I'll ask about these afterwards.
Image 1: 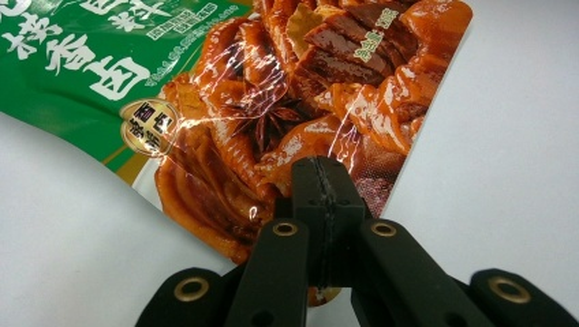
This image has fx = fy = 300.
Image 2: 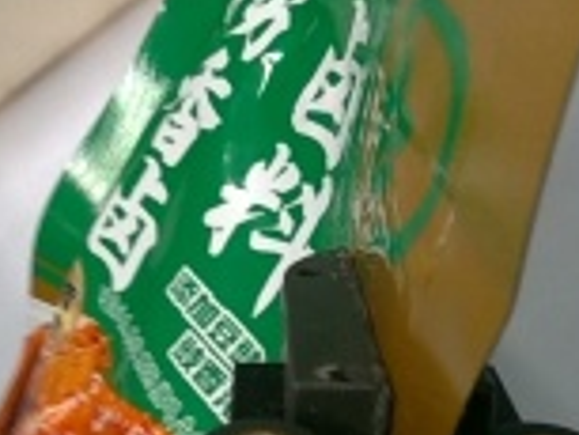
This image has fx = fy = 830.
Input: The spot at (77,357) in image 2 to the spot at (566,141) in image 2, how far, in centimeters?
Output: 13.8 centimeters
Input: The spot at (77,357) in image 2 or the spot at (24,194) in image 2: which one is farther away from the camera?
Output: the spot at (24,194) in image 2
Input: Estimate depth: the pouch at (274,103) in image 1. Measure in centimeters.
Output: 12.3 centimeters
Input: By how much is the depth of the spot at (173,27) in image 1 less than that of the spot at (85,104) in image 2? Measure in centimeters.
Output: 16.5 centimeters
